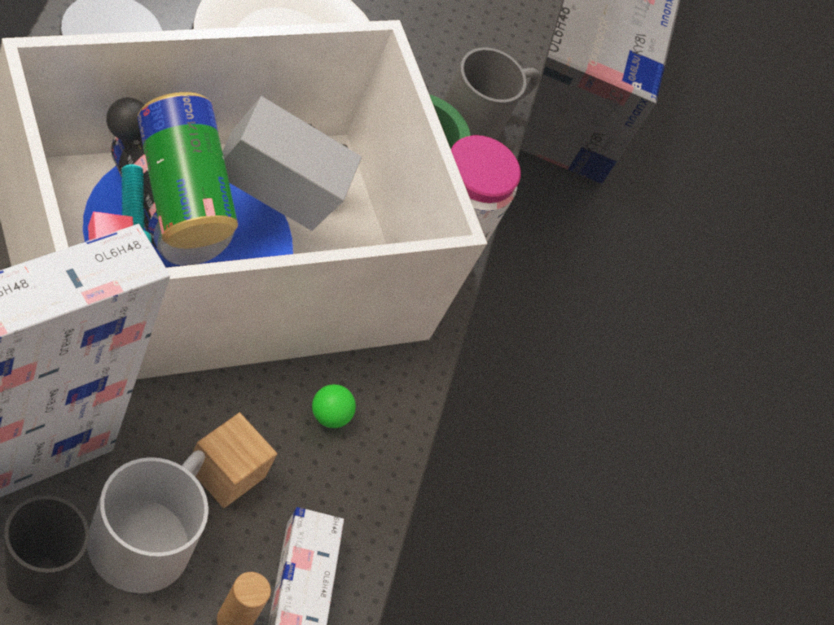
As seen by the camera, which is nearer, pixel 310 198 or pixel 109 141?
pixel 310 198

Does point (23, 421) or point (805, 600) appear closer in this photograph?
point (23, 421)

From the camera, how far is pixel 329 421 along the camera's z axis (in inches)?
58.51

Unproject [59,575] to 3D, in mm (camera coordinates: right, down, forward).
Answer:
(-280, 206, 1279)

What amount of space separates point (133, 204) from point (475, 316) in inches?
40.55

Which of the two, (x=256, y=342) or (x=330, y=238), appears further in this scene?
(x=330, y=238)

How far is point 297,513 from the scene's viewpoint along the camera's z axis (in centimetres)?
141.2

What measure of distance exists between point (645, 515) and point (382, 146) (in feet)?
2.991

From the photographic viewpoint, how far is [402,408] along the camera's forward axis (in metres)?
1.547

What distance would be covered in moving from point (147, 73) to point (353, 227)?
0.264m

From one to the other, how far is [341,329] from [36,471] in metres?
0.313

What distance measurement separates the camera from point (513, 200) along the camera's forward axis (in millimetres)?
2561

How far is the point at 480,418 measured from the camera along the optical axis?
7.631 feet

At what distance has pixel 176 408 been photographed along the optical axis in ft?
4.832

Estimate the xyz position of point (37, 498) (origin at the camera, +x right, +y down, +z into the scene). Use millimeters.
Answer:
(-300, 147, 1290)

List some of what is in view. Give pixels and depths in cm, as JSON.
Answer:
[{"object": "can", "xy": [186, 170], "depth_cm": 138.0}, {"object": "cube", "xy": [233, 460], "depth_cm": 140.6}]

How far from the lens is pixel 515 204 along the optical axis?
255.7 cm

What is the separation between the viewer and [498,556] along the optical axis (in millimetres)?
2217
